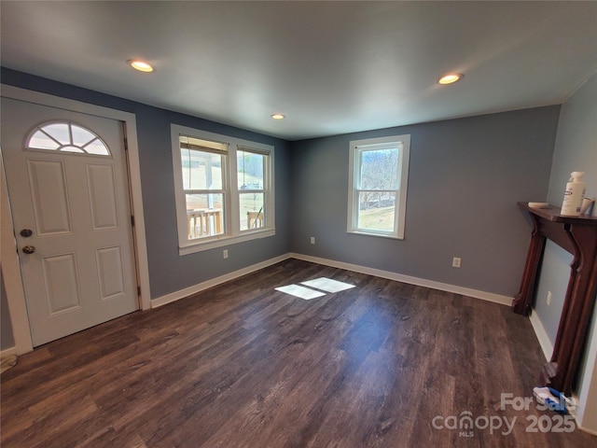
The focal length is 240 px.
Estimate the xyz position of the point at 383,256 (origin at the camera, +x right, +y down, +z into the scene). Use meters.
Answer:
(1.33, 0.50, 3.79)

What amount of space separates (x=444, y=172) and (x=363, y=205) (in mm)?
1225

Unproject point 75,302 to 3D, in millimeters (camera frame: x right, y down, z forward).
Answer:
(-2133, 753, 2328)

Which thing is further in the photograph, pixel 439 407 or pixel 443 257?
pixel 443 257

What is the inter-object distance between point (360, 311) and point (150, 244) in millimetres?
2532

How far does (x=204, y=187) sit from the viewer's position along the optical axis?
10.9ft

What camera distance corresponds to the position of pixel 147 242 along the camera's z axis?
277 centimetres

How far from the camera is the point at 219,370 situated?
191cm

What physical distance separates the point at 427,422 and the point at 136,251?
300 centimetres

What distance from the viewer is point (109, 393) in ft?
5.52

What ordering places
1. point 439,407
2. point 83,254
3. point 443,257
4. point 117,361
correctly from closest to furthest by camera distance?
point 439,407, point 117,361, point 83,254, point 443,257

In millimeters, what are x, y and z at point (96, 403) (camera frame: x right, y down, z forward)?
(-1330, 1182, 1605)

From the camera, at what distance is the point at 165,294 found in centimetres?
297

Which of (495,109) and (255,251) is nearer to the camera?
(495,109)

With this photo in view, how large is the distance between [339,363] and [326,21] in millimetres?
2324

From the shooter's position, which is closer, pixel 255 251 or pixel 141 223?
pixel 141 223

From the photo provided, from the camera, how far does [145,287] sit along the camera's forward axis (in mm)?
2791

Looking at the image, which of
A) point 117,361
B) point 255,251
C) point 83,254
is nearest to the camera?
point 117,361

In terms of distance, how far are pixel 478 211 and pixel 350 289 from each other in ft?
6.18

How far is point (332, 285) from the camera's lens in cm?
355

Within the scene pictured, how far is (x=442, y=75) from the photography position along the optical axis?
1.87 m

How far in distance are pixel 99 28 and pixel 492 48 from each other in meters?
2.32

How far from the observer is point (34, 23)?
132cm
